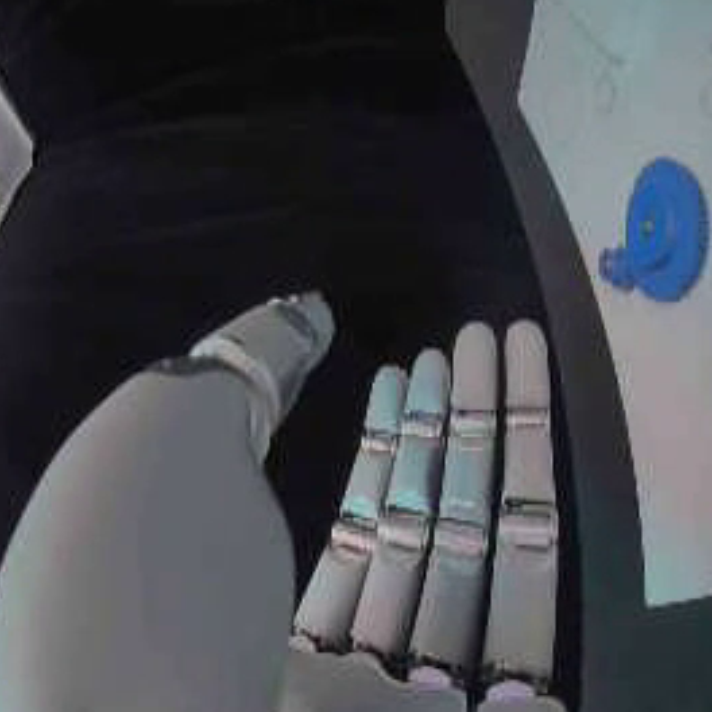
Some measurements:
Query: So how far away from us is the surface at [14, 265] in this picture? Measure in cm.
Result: Roughly 88.1 cm.
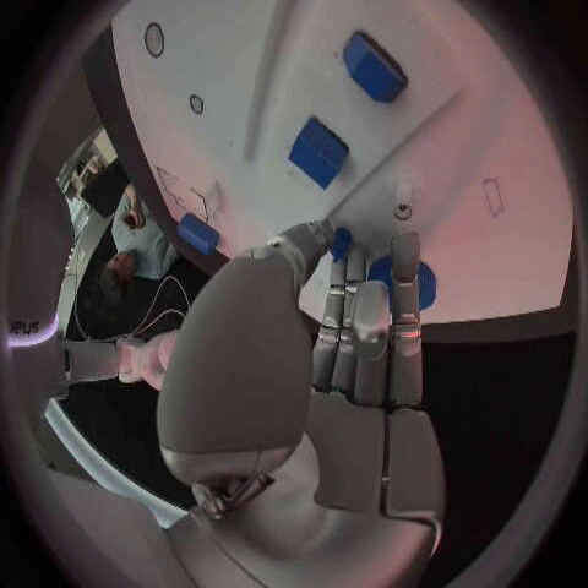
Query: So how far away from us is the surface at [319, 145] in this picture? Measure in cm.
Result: Roughly 5.8 cm.
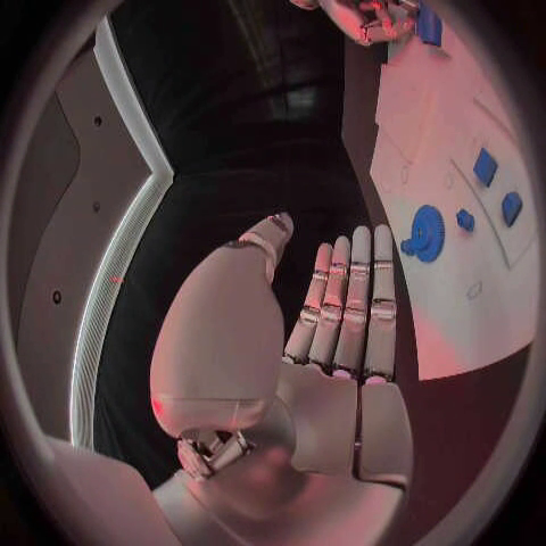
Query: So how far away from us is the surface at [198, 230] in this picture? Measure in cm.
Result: Roughly 96.2 cm.
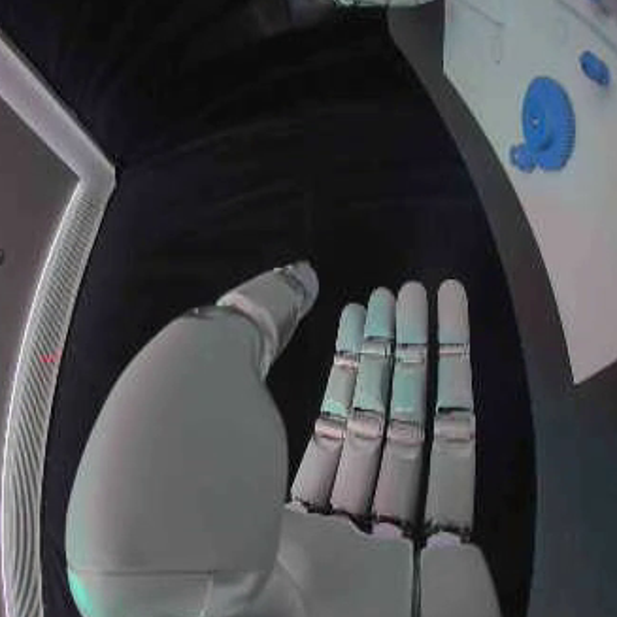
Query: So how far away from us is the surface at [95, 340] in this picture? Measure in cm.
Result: Roughly 90.0 cm.
